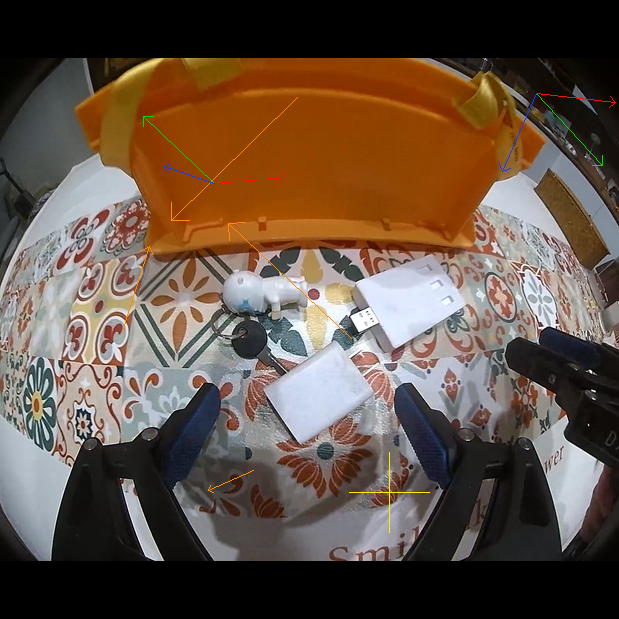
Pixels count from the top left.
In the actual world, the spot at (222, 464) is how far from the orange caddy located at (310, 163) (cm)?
18.1cm.

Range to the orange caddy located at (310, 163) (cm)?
11.5cm.

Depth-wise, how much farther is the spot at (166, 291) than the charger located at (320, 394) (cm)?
4.1cm.

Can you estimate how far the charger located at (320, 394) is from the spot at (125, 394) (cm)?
13.3cm.

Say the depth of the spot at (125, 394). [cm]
12.3cm.

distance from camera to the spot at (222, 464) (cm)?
11.4cm.

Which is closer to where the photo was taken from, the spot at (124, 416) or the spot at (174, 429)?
The spot at (174, 429).

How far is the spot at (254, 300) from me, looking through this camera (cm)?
13.3cm.

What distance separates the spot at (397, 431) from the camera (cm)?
12.7cm.

